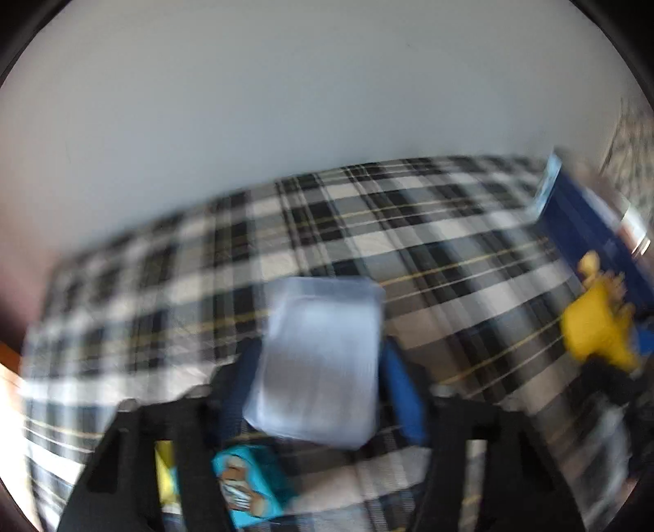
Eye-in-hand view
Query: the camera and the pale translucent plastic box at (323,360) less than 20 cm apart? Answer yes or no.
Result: Yes
